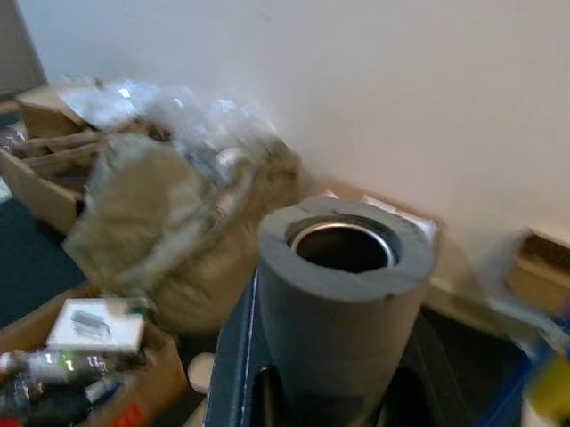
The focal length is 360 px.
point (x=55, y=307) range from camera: 84.3 cm
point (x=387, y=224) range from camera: 7.1 cm
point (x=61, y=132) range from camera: 104.9 cm
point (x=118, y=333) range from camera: 78.7 cm
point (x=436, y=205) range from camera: 92.2 cm
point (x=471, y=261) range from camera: 94.6 cm
